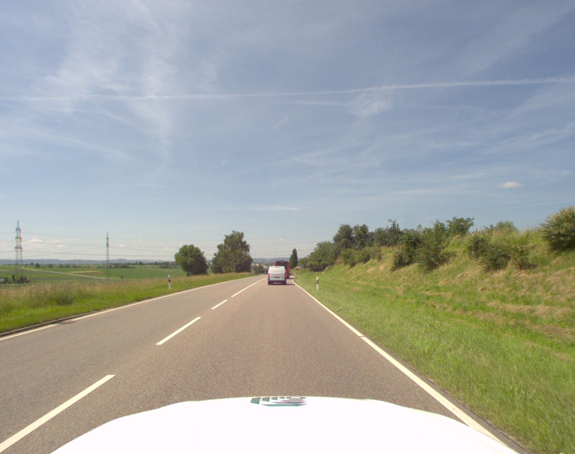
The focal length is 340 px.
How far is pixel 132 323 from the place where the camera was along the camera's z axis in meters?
9.26

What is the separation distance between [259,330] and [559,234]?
34.3 ft

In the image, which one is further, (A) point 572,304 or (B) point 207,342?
(A) point 572,304

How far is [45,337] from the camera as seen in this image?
24.0 feet

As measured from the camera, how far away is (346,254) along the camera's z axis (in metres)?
47.0

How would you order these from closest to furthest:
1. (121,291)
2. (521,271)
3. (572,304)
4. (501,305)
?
(572,304)
(501,305)
(521,271)
(121,291)

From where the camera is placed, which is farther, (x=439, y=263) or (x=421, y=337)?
(x=439, y=263)

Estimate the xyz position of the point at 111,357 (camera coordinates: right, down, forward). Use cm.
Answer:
(-309, 224, 559)

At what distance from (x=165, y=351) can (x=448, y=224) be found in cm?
7754

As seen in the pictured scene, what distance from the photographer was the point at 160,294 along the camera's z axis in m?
19.0

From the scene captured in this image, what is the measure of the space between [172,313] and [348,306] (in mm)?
6129

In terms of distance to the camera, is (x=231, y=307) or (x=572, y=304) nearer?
(x=572, y=304)

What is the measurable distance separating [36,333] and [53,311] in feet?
9.75

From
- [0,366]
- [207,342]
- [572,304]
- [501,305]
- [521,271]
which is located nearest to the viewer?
[0,366]

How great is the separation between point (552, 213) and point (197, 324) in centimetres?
1262

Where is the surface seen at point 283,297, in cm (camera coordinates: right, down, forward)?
(-26, 385, 1844)

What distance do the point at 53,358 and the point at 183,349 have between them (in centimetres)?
216

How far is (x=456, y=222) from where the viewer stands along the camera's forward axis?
6986 cm

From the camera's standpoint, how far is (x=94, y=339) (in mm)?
7172

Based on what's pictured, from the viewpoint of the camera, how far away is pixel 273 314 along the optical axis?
36.2ft

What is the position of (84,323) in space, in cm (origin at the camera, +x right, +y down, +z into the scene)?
(-586, 273, 927)

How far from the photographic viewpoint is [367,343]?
668 centimetres

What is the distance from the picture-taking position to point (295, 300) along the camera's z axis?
16.5m
